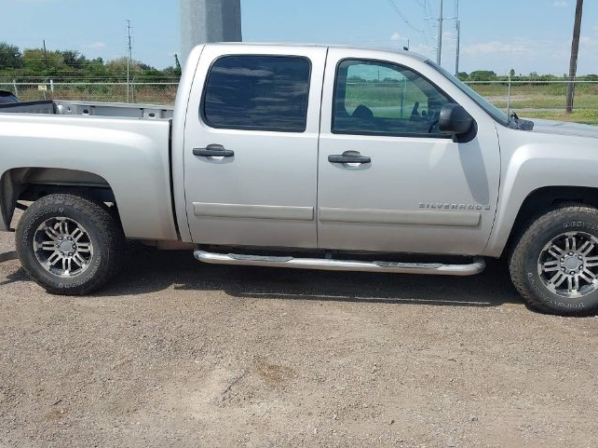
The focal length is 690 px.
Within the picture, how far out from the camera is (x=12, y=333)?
5.05 meters

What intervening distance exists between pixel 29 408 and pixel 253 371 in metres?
1.33

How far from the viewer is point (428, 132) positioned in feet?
17.0

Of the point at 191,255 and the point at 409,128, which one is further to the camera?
the point at 191,255

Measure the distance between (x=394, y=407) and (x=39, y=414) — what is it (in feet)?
6.59

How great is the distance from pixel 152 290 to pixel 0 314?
1205 mm

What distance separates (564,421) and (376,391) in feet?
3.50

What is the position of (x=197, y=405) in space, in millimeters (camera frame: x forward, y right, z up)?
(3974, -589, -1050)

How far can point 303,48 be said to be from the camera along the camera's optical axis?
5.42 meters

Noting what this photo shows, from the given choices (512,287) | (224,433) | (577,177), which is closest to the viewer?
(224,433)

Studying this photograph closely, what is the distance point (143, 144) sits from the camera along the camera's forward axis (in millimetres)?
5437

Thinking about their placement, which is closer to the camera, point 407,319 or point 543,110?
point 407,319

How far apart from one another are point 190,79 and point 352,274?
2.31 meters

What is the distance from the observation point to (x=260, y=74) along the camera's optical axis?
542cm

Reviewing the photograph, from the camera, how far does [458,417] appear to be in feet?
12.5

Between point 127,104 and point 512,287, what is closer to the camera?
point 512,287

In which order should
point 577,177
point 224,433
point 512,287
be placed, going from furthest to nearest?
point 512,287
point 577,177
point 224,433

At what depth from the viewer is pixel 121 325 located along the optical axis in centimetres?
518

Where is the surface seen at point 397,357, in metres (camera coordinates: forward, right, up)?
(4.59, 0.66, -0.90)

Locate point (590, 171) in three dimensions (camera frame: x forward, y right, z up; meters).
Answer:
(5.05, 2.17, 0.39)

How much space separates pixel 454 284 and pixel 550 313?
1.00 meters

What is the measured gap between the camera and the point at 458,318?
17.4ft

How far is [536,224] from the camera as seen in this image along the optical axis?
17.1 feet
